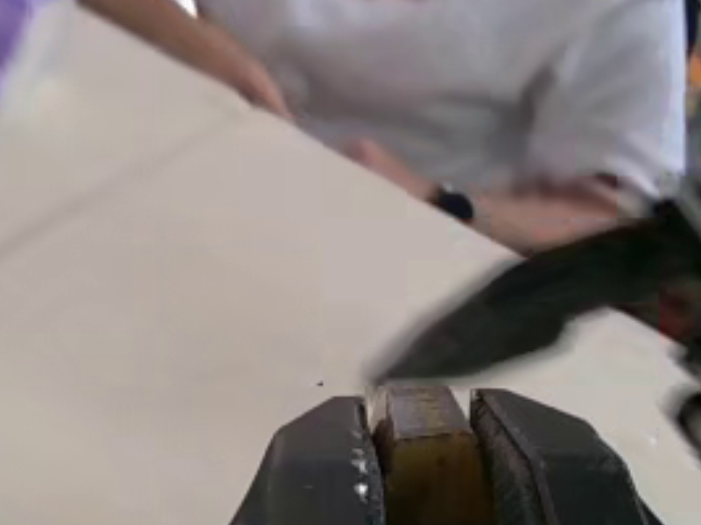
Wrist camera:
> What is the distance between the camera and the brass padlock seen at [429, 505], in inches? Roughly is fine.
About 3 inches
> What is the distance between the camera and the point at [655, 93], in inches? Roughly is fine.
About 36 inches
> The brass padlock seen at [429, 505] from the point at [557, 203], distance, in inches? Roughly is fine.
About 34 inches
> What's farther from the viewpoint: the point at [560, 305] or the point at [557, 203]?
The point at [557, 203]
